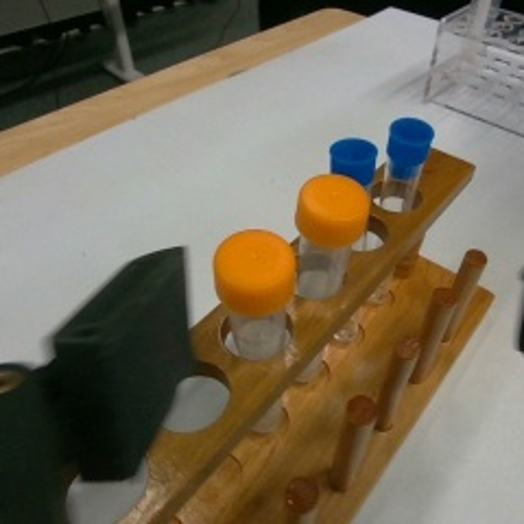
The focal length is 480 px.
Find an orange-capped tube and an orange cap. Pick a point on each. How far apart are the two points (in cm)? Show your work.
Orange-capped tube: at (332, 206), depth ≈ 13.4 cm
Orange cap: at (256, 258), depth ≈ 11.8 cm
Difference in the image plane ≈ 2.5 cm
Depth difference = 13.4 − 11.8 = 1.6 cm
Straight-line distance = √(difference in the image plane² + depth difference²) = √(2.5² + 1.6²) = 3.0 cm
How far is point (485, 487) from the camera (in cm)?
20.3
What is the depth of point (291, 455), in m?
0.194
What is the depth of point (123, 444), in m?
0.067
